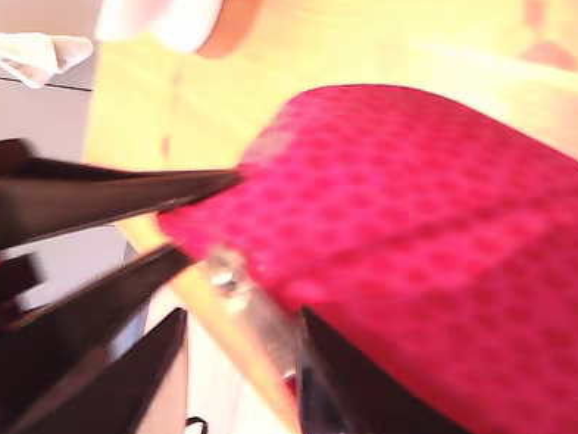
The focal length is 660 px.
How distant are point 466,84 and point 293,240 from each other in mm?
236

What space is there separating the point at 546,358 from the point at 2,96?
2278 millimetres

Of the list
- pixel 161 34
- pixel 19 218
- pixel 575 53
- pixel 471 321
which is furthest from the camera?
pixel 161 34

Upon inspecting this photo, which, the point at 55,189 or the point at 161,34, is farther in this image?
the point at 161,34

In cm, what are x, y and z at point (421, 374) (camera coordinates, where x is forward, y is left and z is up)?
(12.2, -2.3, -2.8)

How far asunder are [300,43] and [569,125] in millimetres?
222

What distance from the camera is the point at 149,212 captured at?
172 millimetres

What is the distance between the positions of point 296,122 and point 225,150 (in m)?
0.382

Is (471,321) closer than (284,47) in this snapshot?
Yes

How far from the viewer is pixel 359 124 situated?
0.176 meters

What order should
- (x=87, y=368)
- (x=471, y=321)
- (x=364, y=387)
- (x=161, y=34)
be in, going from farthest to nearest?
(x=161, y=34) → (x=87, y=368) → (x=471, y=321) → (x=364, y=387)

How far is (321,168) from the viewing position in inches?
6.43

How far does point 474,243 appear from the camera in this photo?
0.143 m

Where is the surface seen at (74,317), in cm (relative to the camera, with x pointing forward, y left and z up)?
(17.2, 5.6, -2.6)

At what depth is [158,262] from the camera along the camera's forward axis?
6.84 inches

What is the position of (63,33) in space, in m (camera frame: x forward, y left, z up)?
(2.152, 0.750, 0.614)

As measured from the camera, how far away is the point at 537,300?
0.133 m

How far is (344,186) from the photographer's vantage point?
15.7 centimetres

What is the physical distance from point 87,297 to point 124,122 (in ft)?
2.038

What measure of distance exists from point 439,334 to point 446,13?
0.910ft

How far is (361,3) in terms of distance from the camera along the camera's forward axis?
423 millimetres

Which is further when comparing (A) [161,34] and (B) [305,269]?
(A) [161,34]

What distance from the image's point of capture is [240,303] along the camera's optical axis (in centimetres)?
14.3
